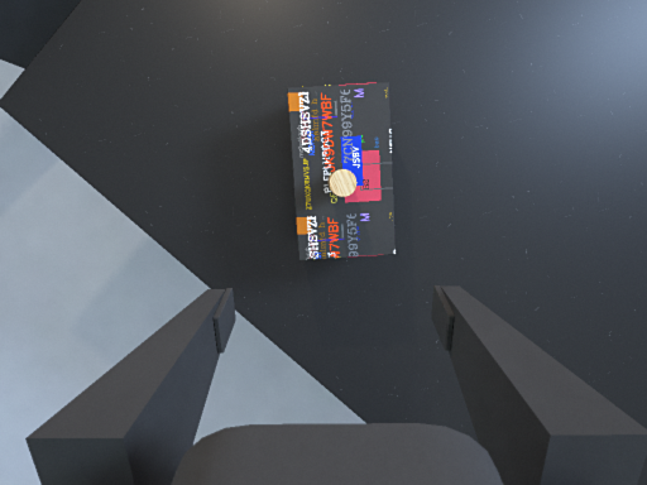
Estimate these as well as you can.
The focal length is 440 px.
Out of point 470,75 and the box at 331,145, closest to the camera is the box at 331,145.
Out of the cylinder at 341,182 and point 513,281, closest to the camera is the cylinder at 341,182.
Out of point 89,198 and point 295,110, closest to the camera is point 295,110.
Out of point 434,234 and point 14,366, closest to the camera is point 434,234.
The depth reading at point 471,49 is 521 millimeters.
